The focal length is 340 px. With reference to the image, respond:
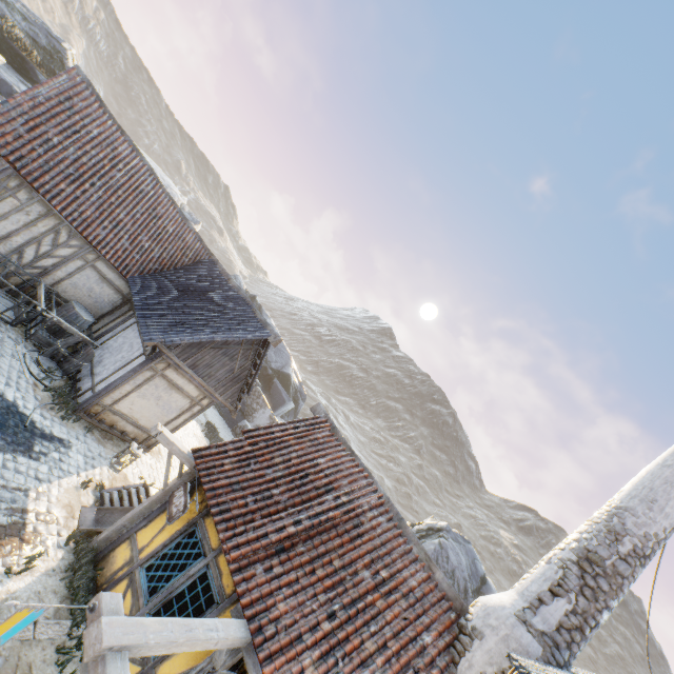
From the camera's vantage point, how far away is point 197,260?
51.3ft

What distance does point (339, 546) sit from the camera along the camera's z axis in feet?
22.6

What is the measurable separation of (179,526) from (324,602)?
11.0ft

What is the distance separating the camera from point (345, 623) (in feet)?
18.9

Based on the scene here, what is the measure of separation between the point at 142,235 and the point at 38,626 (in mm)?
11727

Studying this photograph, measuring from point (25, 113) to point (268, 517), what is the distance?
12821mm

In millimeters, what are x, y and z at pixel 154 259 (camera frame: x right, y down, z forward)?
(-7269, -3079, 13406)

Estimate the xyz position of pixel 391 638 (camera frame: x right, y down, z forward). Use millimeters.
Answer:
(929, 5166, 5770)

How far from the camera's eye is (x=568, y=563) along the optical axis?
20.1 ft

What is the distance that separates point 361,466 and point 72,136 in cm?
1346

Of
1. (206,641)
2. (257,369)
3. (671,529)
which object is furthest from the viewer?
(257,369)

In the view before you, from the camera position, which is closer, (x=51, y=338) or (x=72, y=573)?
(x=72, y=573)

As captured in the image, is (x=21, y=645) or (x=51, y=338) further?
(x=51, y=338)

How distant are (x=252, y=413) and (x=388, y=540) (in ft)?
62.3

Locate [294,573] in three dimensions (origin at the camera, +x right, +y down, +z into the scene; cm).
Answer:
(-78, 433, 618)

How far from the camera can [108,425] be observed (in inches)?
420

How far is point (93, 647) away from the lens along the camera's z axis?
3.10 m

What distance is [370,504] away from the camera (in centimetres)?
779

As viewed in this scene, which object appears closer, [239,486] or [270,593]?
[270,593]

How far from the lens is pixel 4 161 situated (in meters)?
9.26

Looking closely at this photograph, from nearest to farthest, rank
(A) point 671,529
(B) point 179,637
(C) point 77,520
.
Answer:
(B) point 179,637 < (A) point 671,529 < (C) point 77,520

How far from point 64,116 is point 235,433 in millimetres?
18486

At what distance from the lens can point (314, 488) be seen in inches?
306
